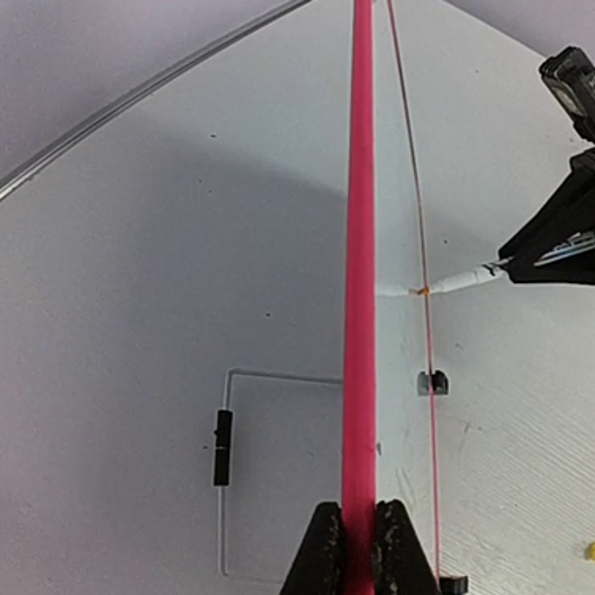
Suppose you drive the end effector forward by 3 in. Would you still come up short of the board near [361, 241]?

no

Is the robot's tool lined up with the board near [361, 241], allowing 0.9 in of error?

no

